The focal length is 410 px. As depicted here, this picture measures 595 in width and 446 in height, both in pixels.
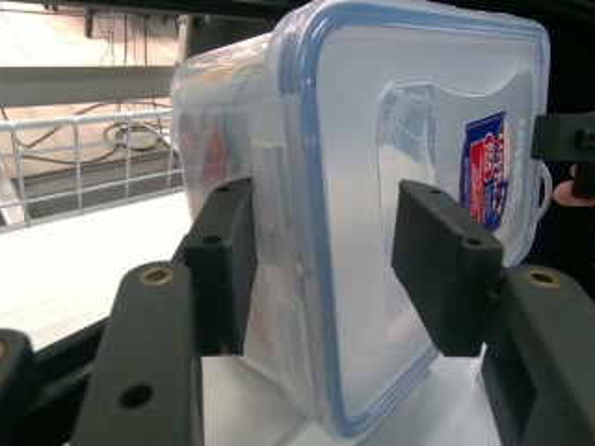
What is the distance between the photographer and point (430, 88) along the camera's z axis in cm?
16.3

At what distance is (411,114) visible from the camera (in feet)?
0.516

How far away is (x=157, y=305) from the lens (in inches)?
2.74

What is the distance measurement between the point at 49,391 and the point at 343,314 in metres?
0.097

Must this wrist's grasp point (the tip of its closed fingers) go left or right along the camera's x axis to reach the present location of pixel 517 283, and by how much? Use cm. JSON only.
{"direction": "right", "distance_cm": 3.2}

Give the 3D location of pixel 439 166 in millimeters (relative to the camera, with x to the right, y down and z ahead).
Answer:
(63, -25, 178)

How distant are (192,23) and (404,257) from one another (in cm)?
169.2

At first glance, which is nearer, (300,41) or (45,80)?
(300,41)

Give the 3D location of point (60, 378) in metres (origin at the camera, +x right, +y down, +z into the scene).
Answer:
(-0.041, 0.027, 0.070)

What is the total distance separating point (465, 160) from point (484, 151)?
18 millimetres

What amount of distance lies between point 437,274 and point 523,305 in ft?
0.079

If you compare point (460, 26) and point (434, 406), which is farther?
point (434, 406)

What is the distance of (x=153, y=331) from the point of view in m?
0.064

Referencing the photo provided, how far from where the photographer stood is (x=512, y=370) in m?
0.075

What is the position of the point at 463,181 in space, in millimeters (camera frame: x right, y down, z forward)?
(80, -20, 194)

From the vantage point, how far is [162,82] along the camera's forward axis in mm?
1665

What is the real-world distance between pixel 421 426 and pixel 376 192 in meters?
0.328

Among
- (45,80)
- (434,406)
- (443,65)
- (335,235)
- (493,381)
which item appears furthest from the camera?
(45,80)

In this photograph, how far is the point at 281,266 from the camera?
13.8 centimetres

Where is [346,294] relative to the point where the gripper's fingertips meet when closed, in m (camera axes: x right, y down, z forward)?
(0.007, 0.024, 0.033)

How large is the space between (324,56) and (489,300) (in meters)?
0.072

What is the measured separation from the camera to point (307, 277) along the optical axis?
130 mm

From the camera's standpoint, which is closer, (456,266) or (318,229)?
(456,266)

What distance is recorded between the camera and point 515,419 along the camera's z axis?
2.74 inches

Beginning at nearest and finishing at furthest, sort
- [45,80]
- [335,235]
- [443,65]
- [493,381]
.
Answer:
[493,381], [335,235], [443,65], [45,80]

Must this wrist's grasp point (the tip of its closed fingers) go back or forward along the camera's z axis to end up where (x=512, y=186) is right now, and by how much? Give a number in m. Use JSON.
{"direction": "forward", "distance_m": 0.114}

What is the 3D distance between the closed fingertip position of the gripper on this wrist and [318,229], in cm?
0.9
